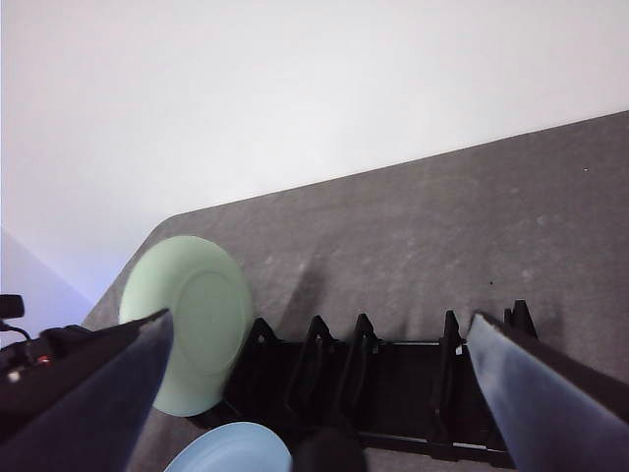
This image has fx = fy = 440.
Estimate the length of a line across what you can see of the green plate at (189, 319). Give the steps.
Real span ≈ 18.4 cm
Opposite edges: (158, 242), (222, 396)
Apparent span = √((222 − 158)² + (396 − 242)²) = 167 px
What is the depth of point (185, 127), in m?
0.881
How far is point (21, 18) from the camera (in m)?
0.801
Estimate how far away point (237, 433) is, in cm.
50.2
